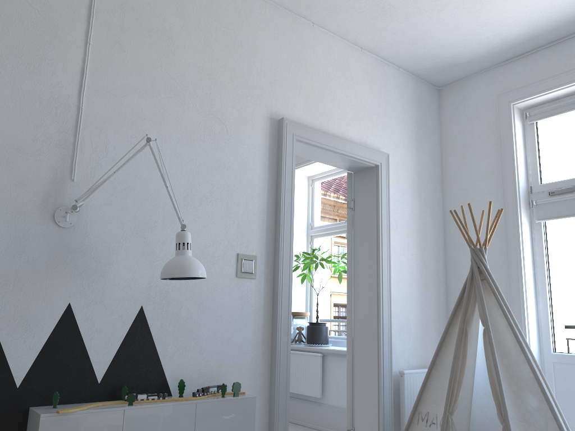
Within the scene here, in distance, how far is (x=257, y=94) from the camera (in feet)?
9.56

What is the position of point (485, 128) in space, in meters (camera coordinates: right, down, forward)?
(1.49, -0.69, 3.76)

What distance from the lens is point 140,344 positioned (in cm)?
227

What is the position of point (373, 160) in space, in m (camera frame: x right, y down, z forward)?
(0.59, -0.40, 3.42)

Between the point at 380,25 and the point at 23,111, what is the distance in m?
2.27

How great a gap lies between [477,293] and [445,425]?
748 mm

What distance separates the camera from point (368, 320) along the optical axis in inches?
130

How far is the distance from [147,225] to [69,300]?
1.59 ft

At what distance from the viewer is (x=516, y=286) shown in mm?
3360

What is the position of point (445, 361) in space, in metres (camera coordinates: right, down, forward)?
(0.90, 0.81, 2.84)

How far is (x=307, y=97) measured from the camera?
3.17 meters

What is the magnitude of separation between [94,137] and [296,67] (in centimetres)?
141

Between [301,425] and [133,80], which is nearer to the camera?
[133,80]

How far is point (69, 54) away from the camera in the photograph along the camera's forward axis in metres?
2.26

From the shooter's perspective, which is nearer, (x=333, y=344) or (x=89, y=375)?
(x=89, y=375)

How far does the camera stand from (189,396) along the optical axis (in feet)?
7.69

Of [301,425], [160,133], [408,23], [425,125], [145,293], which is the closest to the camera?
[145,293]

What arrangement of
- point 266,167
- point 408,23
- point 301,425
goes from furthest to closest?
1. point 301,425
2. point 408,23
3. point 266,167

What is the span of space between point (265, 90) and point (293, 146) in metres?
0.37

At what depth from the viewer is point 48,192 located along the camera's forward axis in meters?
2.12

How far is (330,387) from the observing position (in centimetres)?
463

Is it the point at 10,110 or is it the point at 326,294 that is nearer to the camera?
the point at 10,110

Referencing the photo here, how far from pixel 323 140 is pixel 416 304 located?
4.53 feet
